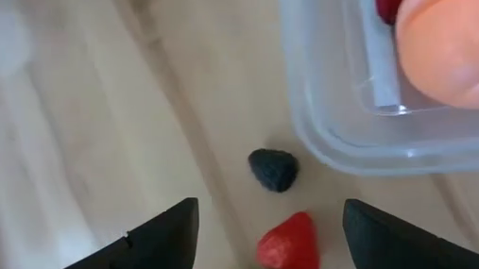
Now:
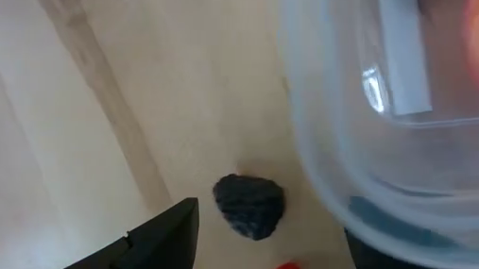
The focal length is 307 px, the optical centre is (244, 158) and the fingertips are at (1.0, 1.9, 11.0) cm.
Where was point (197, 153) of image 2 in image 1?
[237, 135]
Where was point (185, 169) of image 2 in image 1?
[228, 147]
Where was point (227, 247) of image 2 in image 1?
[257, 199]
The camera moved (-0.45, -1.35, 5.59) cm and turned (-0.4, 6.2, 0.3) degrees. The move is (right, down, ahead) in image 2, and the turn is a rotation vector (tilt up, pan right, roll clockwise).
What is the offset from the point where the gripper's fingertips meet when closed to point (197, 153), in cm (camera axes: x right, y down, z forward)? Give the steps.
Match in image 1: (237, 135)
Lens distortion: small
Corrected for the turn = (237, 135) rotated by (0.4, -6.2, -0.3) degrees = (203, 133)
Shift in y = 133 - 153 = -20 px
Pixels from centre = 133 - 158 = -25 px
Depth = (focal length · move down - pixels from centre · move ahead) / shift = (307 · (-1.35) - (-25) · 5.59) / (-20) = (-414.45 - (-139.75)) / (-20) = -274.7 / (-20) = 13.7 cm
Right of the camera = (x - centre x) · depth / focal length = (197 - 244) · 13.7 / 307 = -2.1 cm
Down from the camera = (y - centre y) · depth / focal length = (153 - 158) · 13.7 / 307 = -0.2 cm
From the fingertips = (right, down, depth) - fingertips = (-2.1, -0.2, 13.7) - (1.0, 1.9, 11.0) = (-3.1, -2.1, 2.7) cm
Between the fingers? no
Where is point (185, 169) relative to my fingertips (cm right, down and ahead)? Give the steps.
Match in image 1: (228, 147)
Lens distortion: small
Corrected for the turn = (228, 147) rotated by (0.4, -6.2, -0.3) degrees = (194, 145)
Shift in y = 145 - 169 = -24 px
Pixels from centre = 145 - 158 = -13 px
Depth = (focal length · move down - pixels from centre · move ahead) / shift = (307 · (-1.35) - (-13) · 5.59) / (-24) = (-414.45 - (-72.67)) / (-24) = -341.78 / (-24) = 14.2 cm
Right of the camera = (x - centre x) · depth / focal length = (185 - 244) · 14.2 / 307 = -2.7 cm
Down from the camera = (y - centre y) · depth / focal length = (169 - 158) · 14.2 / 307 = 0.5 cm
From the fingertips = (right, down, depth) - fingertips = (-2.7, 0.5, 14.2) - (1.0, 1.9, 11.0) = (-3.7, -1.4, 3.2) cm
Between the fingers? no
